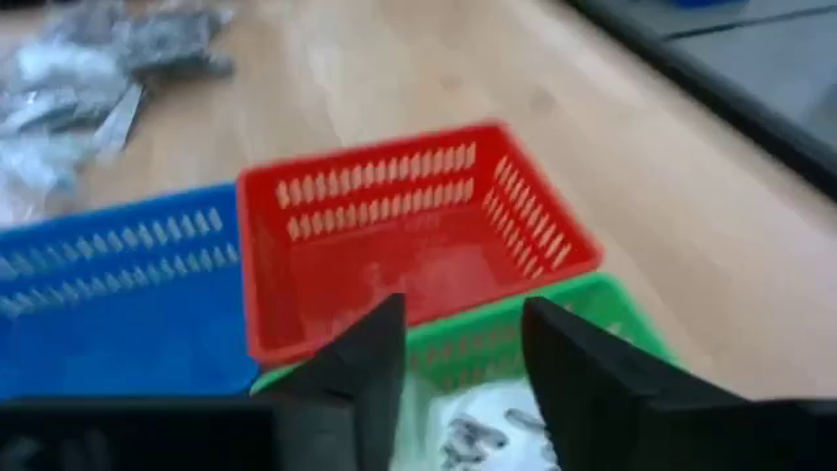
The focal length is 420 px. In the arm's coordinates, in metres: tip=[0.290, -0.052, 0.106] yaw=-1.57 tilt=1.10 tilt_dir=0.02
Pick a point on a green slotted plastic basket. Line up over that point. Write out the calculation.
Green slotted plastic basket: pixel (463, 348)
Going straight down, the gripper lands at: (452, 443)
Error right in the picture ~ 0.005 m
Error up in the picture ~ 0.025 m
Picture right, in the arm's axes = (cos(yaw), sin(yaw)) = (cos(-1.57), sin(-1.57)) = (0.001, -1.000)
Picture up, in the arm's axes = (-sin(yaw), cos(yaw)) = (1.000, 0.001)
Move = error right * picture right + error up * picture up = 0.005 * (0.001, -1.000) + 0.025 * (1.000, 0.001) = (0.025, -0.005) m
New position = tip + move = (0.290, -0.052) + (0.025, -0.005) = (0.315, -0.057) m
Length of the move = sqrt(0.025**2 + (-0.005)**2) = 0.025 m
Lined up before the move (within 0.02 m)? 0.025 >= 0.02, so no
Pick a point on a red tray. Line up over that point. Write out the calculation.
Red tray: pixel (425, 216)
Going straight down, the gripper lands at: (452, 443)
Error right in the picture ~ -0.011 m
Error up in the picture ~ 0.134 m
Picture right, in the arm's axes = (cos(yaw), sin(yaw)) = (cos(-1.57), sin(-1.57)) = (0.001, -1.000)
Picture up, in the arm's axes = (-sin(yaw), cos(yaw)) = (1.000, 0.001)
Move = error right * picture right + error up * picture up = -0.011 * (0.001, -1.000) + 0.134 * (1.000, 0.001) = (0.134, 0.011) m
New position = tip + move = (0.290, -0.052) + (0.134, 0.011) = (0.424, -0.041) m
Length of the move = sqrt(0.134**2 + 0.011**2) = 0.134 m
Lined up before the move (within 0.02 m)? 0.134 >= 0.02, so no
